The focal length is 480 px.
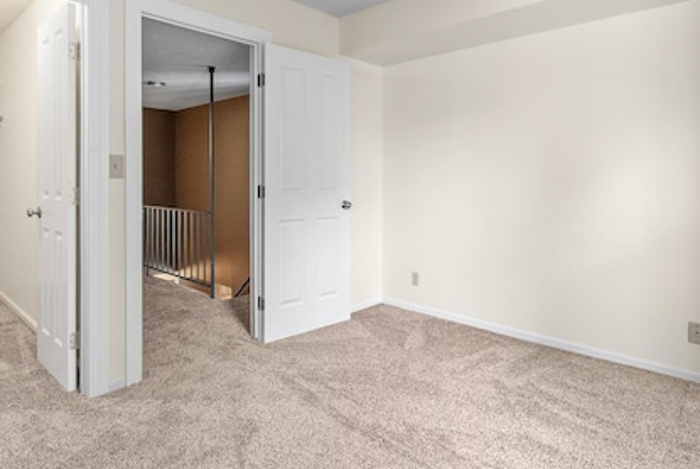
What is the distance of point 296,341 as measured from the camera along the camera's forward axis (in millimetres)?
3431

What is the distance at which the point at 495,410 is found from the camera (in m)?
2.41

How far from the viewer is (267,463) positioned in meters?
2.01

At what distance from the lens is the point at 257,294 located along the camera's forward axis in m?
3.46

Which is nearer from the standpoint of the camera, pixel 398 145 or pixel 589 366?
pixel 589 366

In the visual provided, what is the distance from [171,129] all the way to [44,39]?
5.55 metres

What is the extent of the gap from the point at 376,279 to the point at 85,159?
256cm

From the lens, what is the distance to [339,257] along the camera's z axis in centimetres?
383

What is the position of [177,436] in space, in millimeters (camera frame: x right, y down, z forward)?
(-744, 869, 2224)

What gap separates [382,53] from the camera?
3.71m

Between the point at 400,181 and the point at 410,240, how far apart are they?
1.70ft

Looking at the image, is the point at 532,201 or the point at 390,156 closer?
the point at 532,201

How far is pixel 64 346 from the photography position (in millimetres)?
2715

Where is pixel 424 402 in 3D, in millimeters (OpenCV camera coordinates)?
(385, 842, 2504)

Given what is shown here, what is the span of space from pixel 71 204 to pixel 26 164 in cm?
162

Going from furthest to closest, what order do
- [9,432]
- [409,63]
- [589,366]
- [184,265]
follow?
1. [184,265]
2. [409,63]
3. [589,366]
4. [9,432]

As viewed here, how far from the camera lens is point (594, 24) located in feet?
9.39

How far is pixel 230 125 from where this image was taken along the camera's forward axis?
6737 millimetres

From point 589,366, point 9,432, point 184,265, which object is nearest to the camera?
point 9,432

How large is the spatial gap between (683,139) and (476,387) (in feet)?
6.00

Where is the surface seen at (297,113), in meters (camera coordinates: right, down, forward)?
(-0.37, -0.89, 3.44)

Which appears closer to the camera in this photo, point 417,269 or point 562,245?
point 562,245

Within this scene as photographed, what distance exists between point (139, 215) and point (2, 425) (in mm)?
1110
